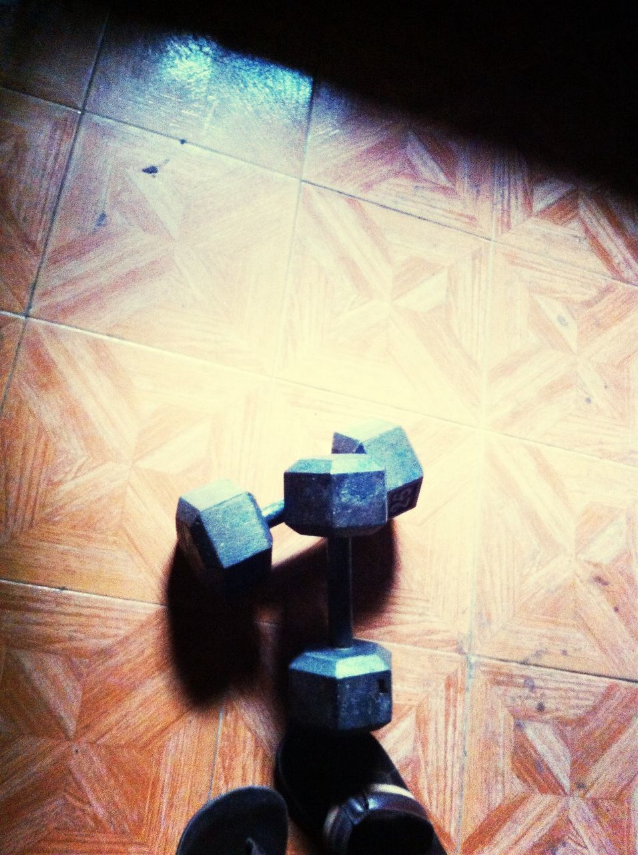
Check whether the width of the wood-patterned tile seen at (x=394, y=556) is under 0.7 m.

Yes

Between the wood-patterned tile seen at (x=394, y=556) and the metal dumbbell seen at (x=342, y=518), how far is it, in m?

About 0.173 m apart.

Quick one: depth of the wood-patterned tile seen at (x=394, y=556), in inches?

The camera is 43.6 in from the wood-patterned tile seen at (x=394, y=556).

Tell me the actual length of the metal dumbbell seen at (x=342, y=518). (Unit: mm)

About 322 mm.

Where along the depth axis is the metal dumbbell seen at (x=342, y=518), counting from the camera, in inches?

About 37.7 in.

